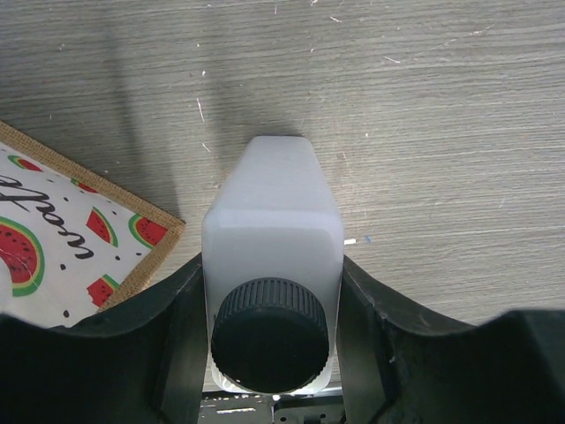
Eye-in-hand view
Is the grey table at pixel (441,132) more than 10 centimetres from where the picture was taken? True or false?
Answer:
True
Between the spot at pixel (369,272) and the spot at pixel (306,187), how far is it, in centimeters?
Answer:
19.0 centimetres
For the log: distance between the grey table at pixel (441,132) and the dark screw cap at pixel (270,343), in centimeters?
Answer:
22.7 centimetres
